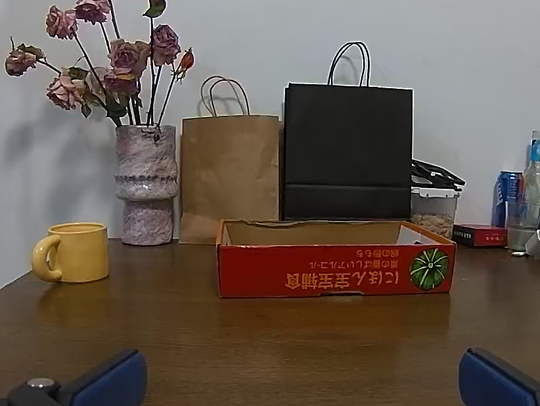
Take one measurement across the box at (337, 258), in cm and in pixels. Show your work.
Physical span: about 32.5 cm
Edges: (217, 258), (454, 258)
Span in pixels = 454 - 217 = 237 px
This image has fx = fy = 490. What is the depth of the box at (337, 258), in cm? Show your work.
Distance from the camera = focal length * physical span / span in pixels = 490 * 32.5 / 237 = 67.2 cm
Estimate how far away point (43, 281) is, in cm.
66.3
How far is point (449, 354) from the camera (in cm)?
46.9
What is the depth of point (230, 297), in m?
0.632
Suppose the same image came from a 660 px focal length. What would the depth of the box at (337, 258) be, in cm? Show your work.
Distance from the camera = focal length * physical span / span in pixels = 660 * 32.5 / 237 = 90.5 cm
